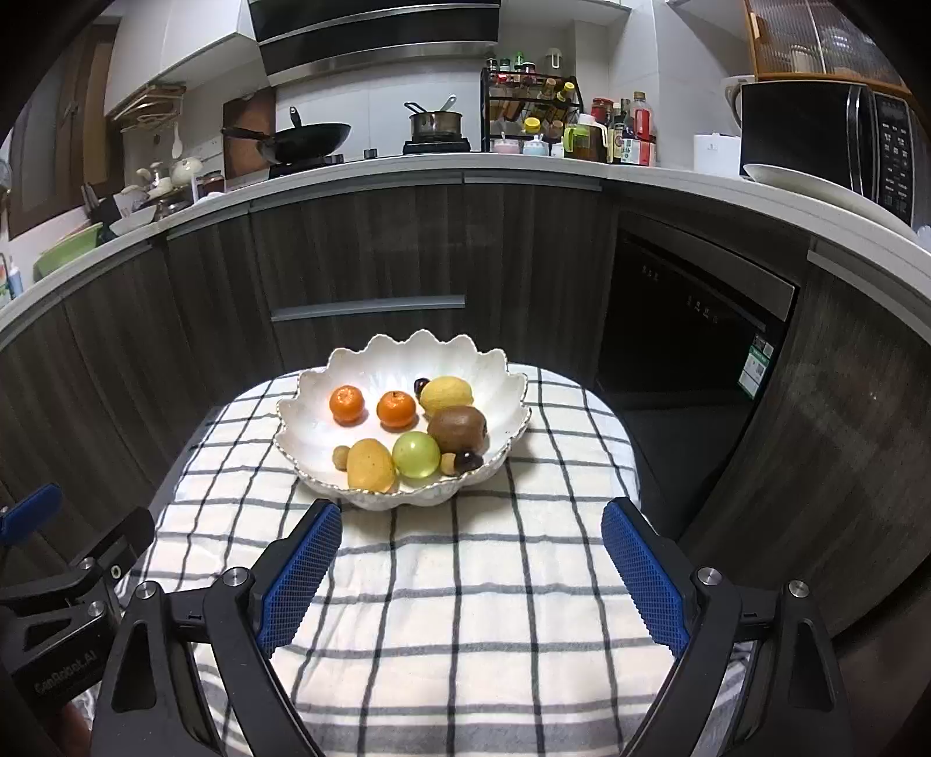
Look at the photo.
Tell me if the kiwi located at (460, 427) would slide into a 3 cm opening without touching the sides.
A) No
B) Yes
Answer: A)
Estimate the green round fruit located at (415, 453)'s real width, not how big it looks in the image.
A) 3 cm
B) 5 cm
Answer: B)
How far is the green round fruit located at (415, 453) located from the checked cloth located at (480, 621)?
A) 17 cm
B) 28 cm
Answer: A)
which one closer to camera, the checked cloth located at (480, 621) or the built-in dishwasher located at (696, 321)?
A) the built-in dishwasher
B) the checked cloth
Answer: B)
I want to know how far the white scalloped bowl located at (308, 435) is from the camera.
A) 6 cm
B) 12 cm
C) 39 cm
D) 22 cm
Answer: C)
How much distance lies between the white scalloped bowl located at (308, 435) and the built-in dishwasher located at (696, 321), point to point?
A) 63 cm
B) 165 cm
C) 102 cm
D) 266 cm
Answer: A)
